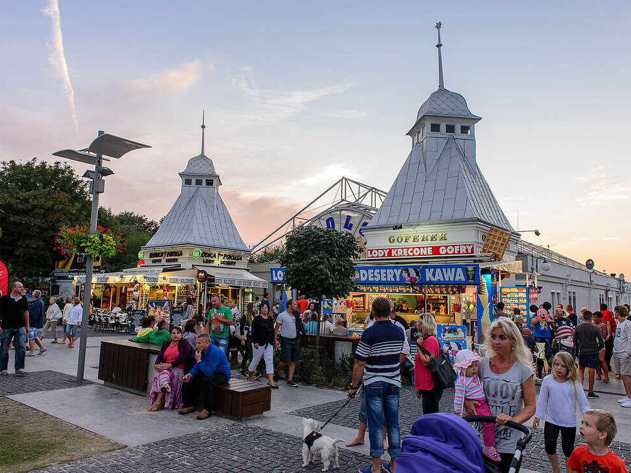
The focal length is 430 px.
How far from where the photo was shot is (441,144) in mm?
22118

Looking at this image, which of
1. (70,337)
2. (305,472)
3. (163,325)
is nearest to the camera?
(305,472)

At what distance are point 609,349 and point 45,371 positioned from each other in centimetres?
1396

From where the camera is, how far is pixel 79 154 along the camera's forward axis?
368 inches

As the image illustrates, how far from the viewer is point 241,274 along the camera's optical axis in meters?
30.0

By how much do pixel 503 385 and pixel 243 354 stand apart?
329 inches

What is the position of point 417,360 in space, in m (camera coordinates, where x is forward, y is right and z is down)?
(5.19, 1.24, 1.51)

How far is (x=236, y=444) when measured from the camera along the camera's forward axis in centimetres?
547

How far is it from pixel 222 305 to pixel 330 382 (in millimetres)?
2978

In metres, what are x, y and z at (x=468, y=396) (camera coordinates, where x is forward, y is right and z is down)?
(3.38, 1.21, 1.27)

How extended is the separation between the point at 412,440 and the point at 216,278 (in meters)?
23.6

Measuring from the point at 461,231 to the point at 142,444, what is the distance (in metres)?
15.7

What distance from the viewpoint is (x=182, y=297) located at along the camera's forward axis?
89.4ft

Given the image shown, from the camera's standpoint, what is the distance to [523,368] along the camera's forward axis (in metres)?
3.21

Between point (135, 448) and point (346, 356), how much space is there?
19.9ft

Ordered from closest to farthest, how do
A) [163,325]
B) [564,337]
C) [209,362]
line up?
[209,362]
[163,325]
[564,337]

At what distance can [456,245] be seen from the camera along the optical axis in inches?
718

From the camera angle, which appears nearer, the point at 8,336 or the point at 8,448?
the point at 8,448

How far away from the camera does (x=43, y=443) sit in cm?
536

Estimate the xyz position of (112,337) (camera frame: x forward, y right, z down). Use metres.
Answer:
(17.56, -8.18, 4.09)

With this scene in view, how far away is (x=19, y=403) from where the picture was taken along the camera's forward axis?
7.18m

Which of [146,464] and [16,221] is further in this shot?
[16,221]
